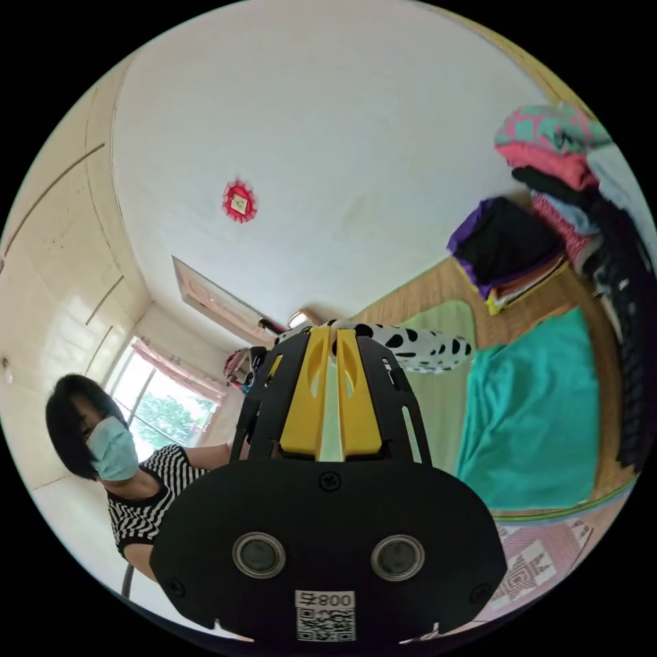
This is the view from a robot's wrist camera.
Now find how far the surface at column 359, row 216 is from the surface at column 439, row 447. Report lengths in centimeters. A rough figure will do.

~92 centimeters

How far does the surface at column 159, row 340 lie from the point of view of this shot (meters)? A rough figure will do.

Around 2.65 meters.

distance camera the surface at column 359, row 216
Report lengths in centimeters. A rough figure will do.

It's roughly 77 centimeters from the lens.

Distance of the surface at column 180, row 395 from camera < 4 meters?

Yep.

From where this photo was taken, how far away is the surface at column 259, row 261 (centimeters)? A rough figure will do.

117 centimeters or so.

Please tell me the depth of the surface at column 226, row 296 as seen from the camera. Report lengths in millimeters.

1694 millimeters from the camera.

